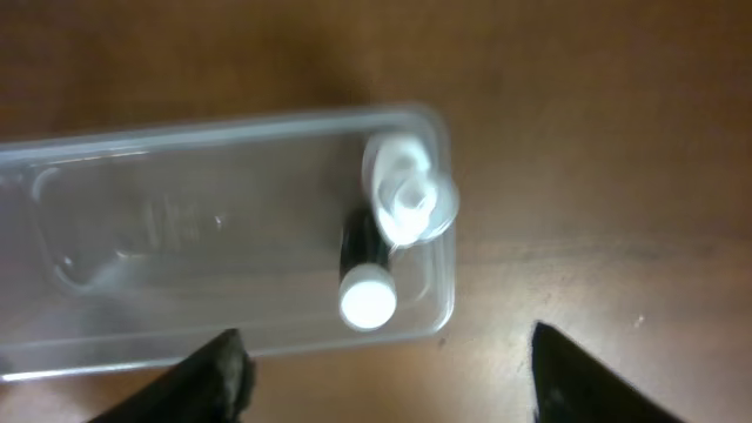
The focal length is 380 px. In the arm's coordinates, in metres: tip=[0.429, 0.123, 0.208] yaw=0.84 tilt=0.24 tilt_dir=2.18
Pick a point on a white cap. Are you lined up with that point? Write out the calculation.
White cap: at (367, 288)
Going straight down, the gripper lands at: (359, 201)
Error right in the picture ≈ 0.003 m
Error up in the picture ≈ -0.027 m
Picture right, in the arm's axes = (cos(yaw), sin(yaw)) = (cos(0.84), sin(0.84)) = (0.667, 0.745)
Picture up, in the arm's axes = (-sin(yaw), cos(yaw)) = (-0.745, 0.667)
Move = error right · picture right + error up · picture up = 0.003 · (0.667, 0.745) + (-0.027) · (-0.745, 0.667) = (0.022, -0.016) m
Goal = tip + move = (0.429, 0.123) + (0.022, -0.016) = (0.451, 0.107) m
Distance to move = √(0.022² + (-0.016)²) = 0.027 m
Lined up (within 0.02 m)? 0.027 ≥ 0.02, so no
